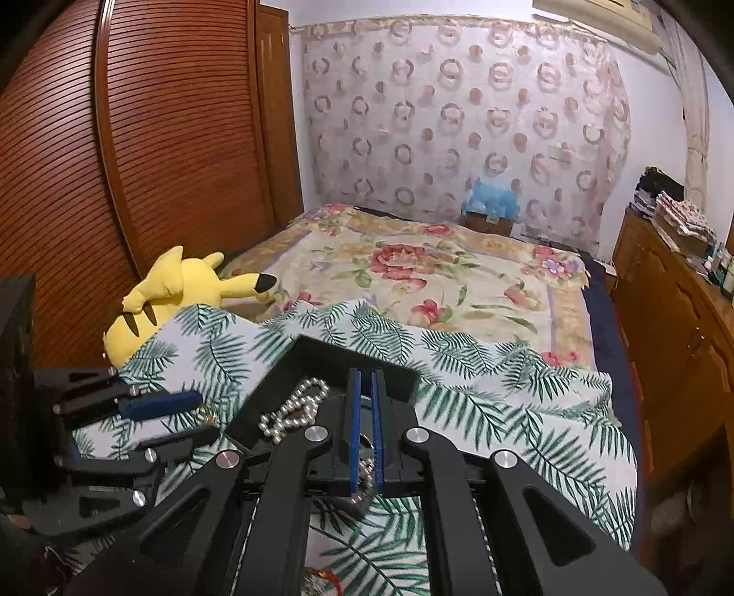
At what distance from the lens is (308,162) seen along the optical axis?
6.734ft

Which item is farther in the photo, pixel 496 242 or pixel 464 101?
pixel 464 101

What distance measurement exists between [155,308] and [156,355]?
33.9 centimetres

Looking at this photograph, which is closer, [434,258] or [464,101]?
[434,258]

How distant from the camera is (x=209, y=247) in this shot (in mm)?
1005

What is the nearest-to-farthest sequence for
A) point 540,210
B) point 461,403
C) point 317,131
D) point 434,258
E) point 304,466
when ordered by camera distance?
point 304,466
point 461,403
point 434,258
point 540,210
point 317,131

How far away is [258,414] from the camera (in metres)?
0.24

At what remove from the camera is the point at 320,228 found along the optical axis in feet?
4.12

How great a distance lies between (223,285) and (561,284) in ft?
3.84

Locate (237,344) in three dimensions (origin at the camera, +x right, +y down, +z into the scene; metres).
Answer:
(-0.172, 0.047, 0.351)

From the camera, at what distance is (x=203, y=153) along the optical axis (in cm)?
82.5

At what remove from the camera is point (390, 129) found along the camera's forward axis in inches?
65.36

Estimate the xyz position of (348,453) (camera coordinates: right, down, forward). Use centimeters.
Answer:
(-0.5, 4.1, 7.4)

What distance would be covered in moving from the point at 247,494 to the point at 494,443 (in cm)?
24.4

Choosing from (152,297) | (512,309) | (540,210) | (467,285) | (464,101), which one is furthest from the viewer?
(540,210)

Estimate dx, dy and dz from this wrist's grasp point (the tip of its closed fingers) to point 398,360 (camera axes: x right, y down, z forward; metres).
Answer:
(0.077, 0.084, 0.529)

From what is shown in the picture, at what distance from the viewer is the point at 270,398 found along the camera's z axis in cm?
25.2

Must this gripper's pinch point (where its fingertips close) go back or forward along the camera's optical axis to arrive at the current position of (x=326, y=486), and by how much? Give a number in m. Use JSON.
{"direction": "back", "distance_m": 0.064}

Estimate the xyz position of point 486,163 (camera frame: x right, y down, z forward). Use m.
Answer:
(0.795, -0.956, 1.556)

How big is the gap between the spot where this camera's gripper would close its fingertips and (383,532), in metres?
0.15

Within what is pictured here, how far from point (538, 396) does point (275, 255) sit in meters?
0.97

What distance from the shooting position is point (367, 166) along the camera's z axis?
1901mm

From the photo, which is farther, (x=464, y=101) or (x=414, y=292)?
(x=464, y=101)

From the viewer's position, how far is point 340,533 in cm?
17.8

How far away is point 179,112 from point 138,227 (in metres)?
0.44

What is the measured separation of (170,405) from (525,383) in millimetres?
529

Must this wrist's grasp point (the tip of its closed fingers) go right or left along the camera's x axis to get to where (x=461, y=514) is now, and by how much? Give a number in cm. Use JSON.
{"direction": "right", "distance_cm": 2.0}
